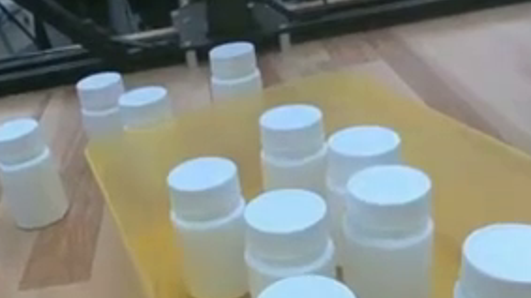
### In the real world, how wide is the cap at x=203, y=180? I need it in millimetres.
35 millimetres or so.

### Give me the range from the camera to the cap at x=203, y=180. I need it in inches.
I'd say 11.8 inches.

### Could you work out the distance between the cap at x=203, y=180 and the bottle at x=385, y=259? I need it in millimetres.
Just about 94 millimetres.

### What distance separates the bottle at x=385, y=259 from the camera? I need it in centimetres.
It's roughly 26.6 centimetres from the lens.

